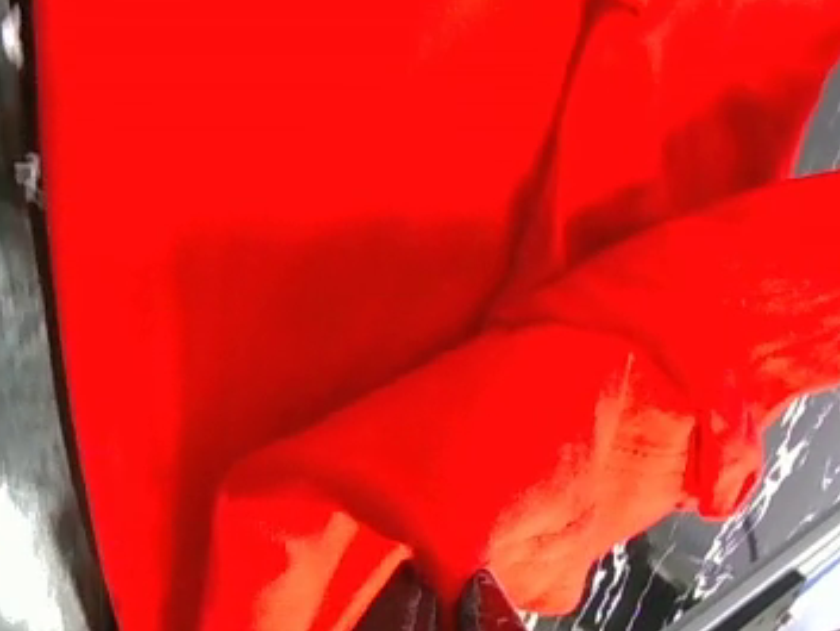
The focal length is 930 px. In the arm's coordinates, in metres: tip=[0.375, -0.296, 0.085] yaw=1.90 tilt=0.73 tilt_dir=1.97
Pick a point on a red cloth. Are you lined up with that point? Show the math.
Red cloth: at (422, 277)
Where the gripper would land if lowered straight down: (312, 446)
Error right in the picture ≈ 0.045 m
Error up in the picture ≈ 0.004 m
Picture right, in the arm's axes = (cos(yaw), sin(yaw)) = (cos(1.90), sin(1.90)) = (-0.323, 0.946)
Picture up, in the arm's axes = (-sin(yaw), cos(yaw)) = (-0.946, -0.323)
Move = error right × picture right + error up × picture up = 0.045 × (-0.323, 0.946) + 0.004 × (-0.946, -0.323) = (-0.018, 0.041) m
New position = tip + move = (0.375, -0.296) + (-0.018, 0.041) = (0.357, -0.255) m
Length of the move = √((-0.018)² + 0.041²) = 0.045 m
Lined up (within 0.02 m)? 0.045 ≥ 0.02, so no
